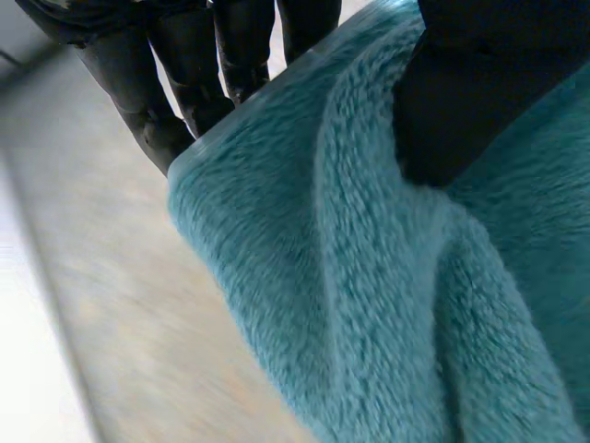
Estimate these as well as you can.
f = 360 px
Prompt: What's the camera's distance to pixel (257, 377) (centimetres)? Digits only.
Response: 53.9

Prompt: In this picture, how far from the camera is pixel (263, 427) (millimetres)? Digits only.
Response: 509

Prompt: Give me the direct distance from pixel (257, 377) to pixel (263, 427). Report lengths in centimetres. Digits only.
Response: 6.7

